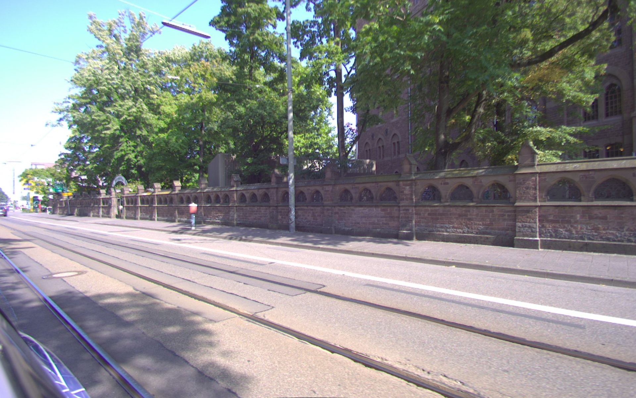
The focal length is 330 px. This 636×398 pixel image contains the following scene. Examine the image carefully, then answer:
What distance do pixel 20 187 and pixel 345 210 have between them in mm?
87635

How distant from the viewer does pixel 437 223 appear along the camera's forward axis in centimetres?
1058

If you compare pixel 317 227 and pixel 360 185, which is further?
pixel 317 227

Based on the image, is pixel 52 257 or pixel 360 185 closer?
pixel 52 257

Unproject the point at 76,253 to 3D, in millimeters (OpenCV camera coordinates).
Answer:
(-7278, 1665, 10177)

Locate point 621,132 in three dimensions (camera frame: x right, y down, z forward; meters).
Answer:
(18.16, -3.74, 19.44)

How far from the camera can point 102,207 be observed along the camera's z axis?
3487cm

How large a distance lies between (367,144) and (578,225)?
3344cm

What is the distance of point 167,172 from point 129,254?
2943 cm

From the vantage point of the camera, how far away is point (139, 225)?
22976 mm

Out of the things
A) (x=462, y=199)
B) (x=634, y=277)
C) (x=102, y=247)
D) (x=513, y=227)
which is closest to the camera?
(x=634, y=277)

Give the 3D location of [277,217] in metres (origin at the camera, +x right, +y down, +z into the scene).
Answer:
(-1.71, 0.92, 15.86)

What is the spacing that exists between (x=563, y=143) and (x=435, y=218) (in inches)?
410

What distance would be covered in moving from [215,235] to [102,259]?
6459 mm

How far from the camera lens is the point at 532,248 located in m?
8.69

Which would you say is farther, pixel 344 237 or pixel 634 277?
pixel 344 237

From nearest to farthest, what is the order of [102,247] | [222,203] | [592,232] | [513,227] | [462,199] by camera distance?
1. [592,232]
2. [513,227]
3. [462,199]
4. [102,247]
5. [222,203]

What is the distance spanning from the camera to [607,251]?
7.79m

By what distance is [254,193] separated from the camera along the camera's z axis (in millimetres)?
17306

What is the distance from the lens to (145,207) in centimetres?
2680

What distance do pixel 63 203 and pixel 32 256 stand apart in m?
46.0

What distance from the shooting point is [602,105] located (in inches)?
801

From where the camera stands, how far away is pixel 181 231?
704 inches
